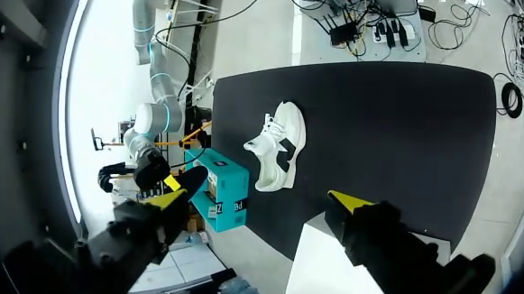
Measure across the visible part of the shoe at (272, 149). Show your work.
Real size: about 28.2 cm
Endpoints: (261, 190), (286, 102)
Size in the image = sqrt((286 - 261)^2 + (190 - 102)^2) = 91 px
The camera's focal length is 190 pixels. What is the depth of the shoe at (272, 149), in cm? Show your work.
Distance = focal length * real size / size in the image = 190 * 28.2 / 91 = 58.9 cm
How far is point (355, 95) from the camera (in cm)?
43.8
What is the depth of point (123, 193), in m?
2.83
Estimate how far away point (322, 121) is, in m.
0.52
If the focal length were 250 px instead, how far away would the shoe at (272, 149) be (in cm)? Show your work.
Distance = focal length * real size / size in the image = 250 * 28.2 / 91 = 77.5 cm
